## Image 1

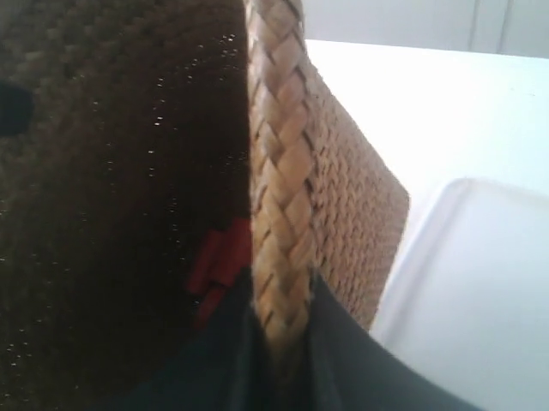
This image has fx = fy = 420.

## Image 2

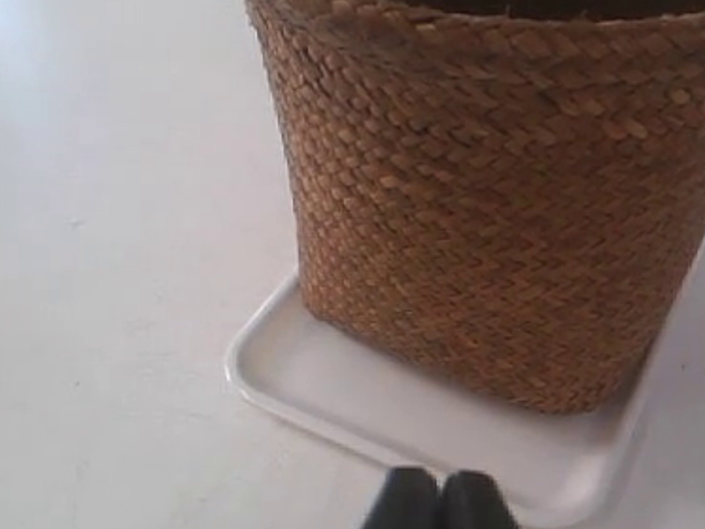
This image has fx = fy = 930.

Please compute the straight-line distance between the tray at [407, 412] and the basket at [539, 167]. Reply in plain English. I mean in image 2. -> roughly 0.174 meters
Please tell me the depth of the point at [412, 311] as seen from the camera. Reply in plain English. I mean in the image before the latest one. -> Roughly 0.378 meters from the viewpoint.
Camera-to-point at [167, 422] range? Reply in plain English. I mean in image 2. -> I'd say 0.443 meters.
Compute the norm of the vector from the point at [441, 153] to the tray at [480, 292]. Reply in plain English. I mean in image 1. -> Looks like 0.166 meters.
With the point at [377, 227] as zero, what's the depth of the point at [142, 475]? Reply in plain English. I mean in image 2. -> Around 0.056 meters deeper.
